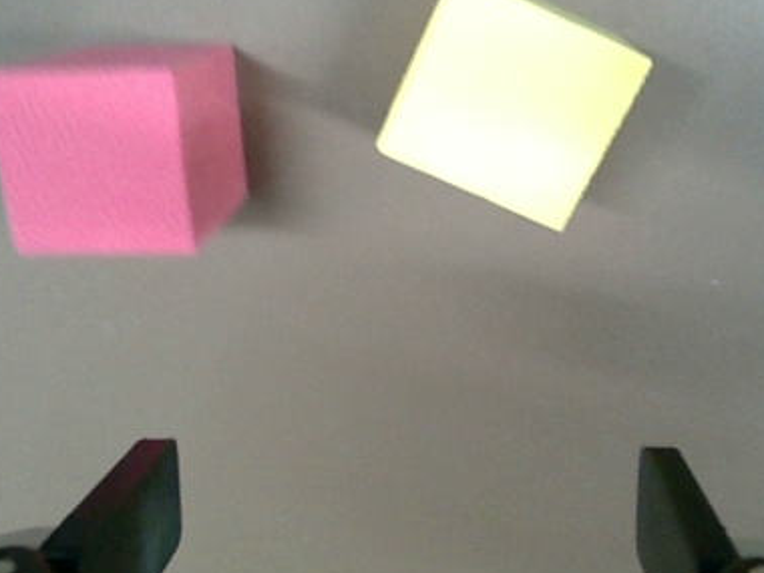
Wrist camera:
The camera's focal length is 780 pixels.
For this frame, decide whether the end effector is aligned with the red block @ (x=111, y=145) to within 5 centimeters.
no
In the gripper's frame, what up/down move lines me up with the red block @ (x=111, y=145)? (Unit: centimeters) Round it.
7 centimeters up
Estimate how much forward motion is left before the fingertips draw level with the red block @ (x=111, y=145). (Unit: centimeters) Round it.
8 centimeters
